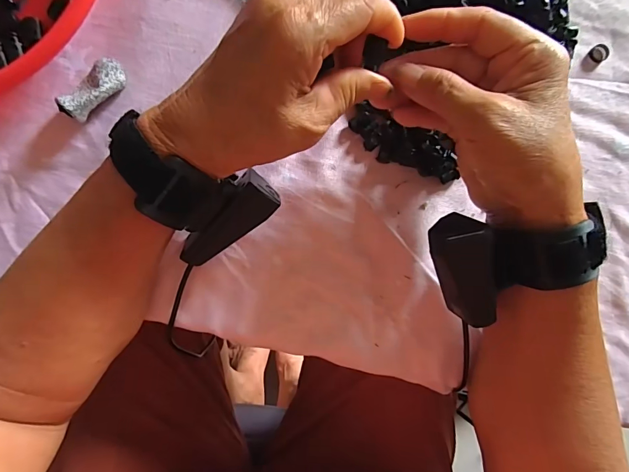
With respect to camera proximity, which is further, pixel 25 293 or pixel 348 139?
pixel 348 139

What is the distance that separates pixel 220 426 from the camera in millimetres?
386

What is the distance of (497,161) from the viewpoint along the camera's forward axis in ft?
0.695

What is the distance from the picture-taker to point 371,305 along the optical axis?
291mm

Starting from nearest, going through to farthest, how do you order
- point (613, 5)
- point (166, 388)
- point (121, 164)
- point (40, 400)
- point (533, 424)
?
1. point (121, 164)
2. point (40, 400)
3. point (533, 424)
4. point (613, 5)
5. point (166, 388)

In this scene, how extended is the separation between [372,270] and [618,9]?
0.896 feet

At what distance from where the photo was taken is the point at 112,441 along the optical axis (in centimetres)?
33.5

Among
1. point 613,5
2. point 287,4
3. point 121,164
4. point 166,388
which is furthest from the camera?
point 166,388

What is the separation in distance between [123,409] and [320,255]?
0.229 metres

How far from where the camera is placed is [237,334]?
0.287 meters

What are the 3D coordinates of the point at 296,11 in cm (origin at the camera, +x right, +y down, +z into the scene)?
(-0.8, -10.0, 17.4)

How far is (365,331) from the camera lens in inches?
11.49

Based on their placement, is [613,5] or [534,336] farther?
[613,5]

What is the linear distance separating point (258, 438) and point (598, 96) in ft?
1.525

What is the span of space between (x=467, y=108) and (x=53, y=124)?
0.878 feet

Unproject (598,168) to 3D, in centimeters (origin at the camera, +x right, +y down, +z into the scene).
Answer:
(22.1, -5.2, 30.3)

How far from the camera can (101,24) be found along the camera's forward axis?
0.871 ft

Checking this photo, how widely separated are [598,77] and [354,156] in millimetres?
199

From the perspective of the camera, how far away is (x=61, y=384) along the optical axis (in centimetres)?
23.4

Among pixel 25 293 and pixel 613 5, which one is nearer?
pixel 25 293

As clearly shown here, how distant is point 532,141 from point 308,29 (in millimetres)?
125

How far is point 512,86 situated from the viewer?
212mm

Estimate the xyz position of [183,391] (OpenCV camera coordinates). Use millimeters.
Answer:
(-124, 147, 369)
